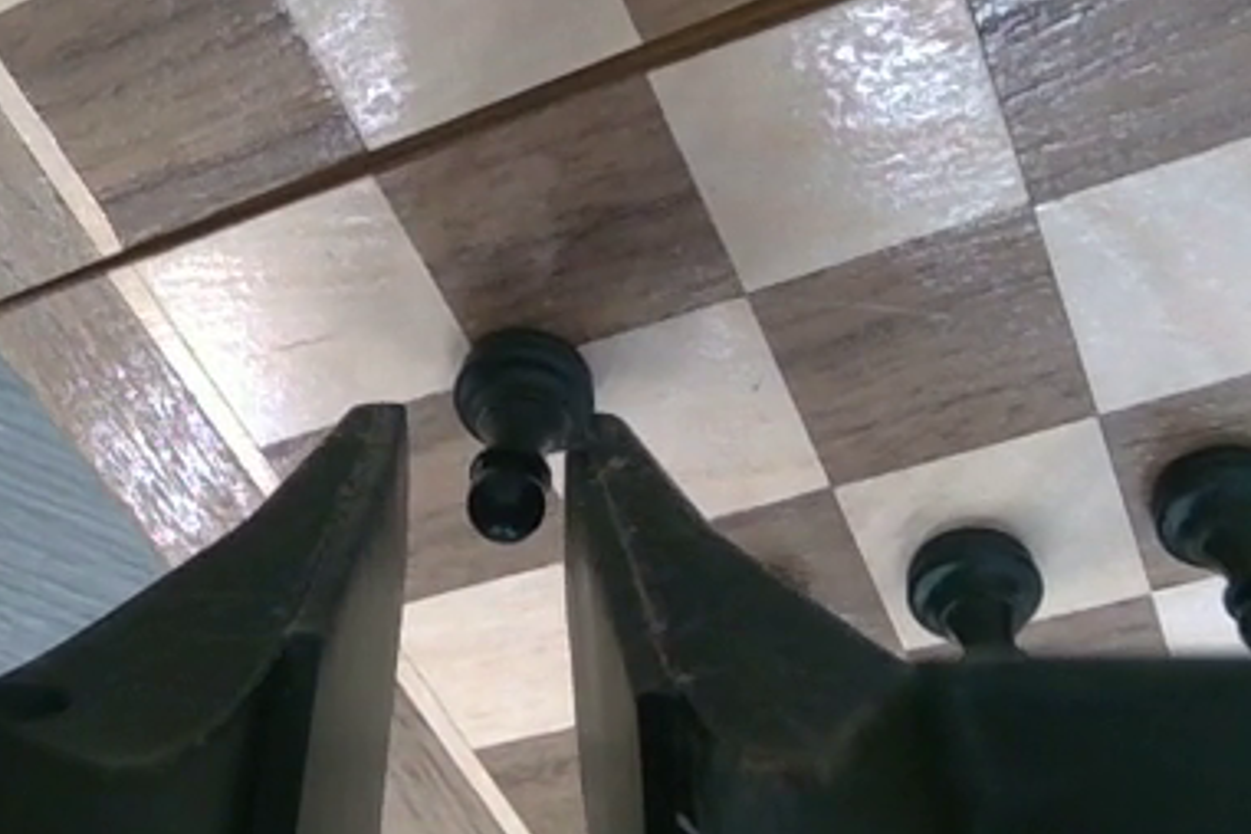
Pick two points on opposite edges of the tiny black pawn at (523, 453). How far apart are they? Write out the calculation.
Actual size ≈ 2.3 cm
Edges: (523, 329), (523, 536)
Apparent size = 536 - 329 = 207 px
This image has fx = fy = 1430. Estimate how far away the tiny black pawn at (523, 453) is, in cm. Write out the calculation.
Distance from the camera = focal length × actual size / apparent size = 1430 × 2.3 / 207 = 15.9 cm
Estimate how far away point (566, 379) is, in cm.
15.5
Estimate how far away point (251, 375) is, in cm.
16.5
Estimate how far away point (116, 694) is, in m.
0.073
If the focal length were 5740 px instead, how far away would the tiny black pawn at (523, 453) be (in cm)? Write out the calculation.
Distance from the camera = focal length × actual size / apparent size = 5740 × 2.3 / 207 = 63.8 cm
